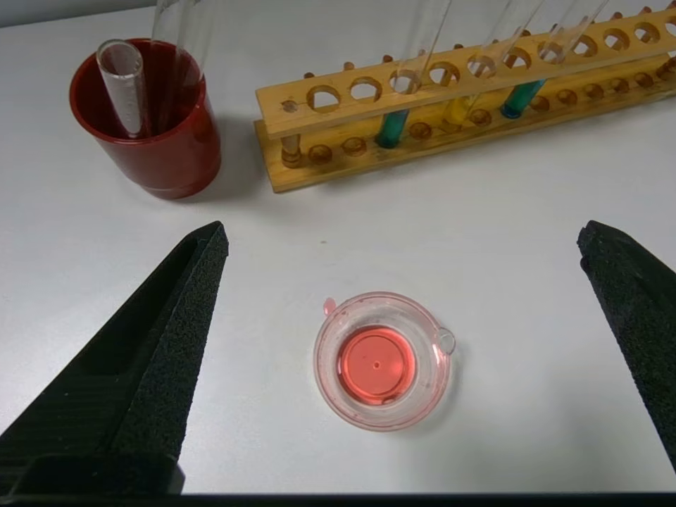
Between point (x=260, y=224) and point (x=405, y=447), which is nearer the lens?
Point (x=405, y=447) is nearer the lens.
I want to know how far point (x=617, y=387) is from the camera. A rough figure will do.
The depth is 330 millimeters.
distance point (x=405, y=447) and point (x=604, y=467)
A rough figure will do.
~145 millimeters
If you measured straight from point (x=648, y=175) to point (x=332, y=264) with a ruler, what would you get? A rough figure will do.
roughly 300 millimeters
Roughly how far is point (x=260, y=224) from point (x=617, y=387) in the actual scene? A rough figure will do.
roughly 302 millimeters
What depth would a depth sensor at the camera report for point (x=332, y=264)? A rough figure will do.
Estimated at 354 millimeters.
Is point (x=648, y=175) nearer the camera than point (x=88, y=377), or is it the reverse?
Point (x=88, y=377) is in front.
